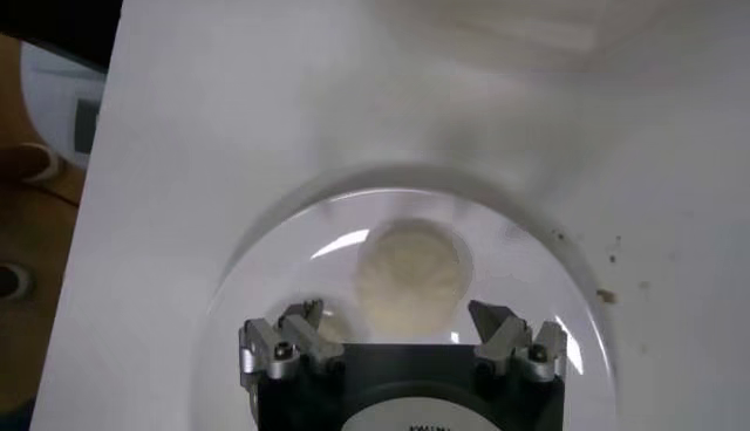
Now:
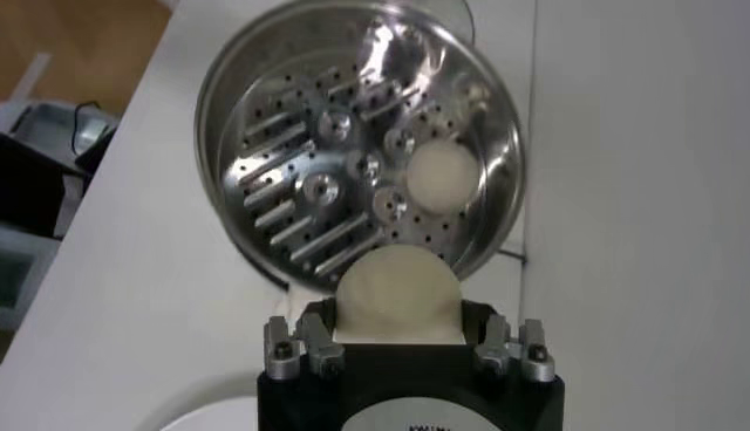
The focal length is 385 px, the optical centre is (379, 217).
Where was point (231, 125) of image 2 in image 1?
out of view
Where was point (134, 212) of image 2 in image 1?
out of view
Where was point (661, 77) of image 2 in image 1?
out of view
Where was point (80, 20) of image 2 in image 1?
out of view
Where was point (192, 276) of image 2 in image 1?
[290, 38]
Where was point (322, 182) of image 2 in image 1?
out of view
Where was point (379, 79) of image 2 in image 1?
out of view
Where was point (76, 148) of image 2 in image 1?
out of view
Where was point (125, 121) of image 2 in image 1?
out of view
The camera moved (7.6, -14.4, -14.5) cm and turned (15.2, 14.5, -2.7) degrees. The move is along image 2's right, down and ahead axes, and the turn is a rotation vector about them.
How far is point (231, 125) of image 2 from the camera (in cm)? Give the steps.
In image 1: out of view, so can't triangulate
Depth by eye ~ 38.0 cm
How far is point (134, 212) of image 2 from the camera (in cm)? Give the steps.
In image 1: out of view, so can't triangulate
Depth by eye ~ 47.9 cm
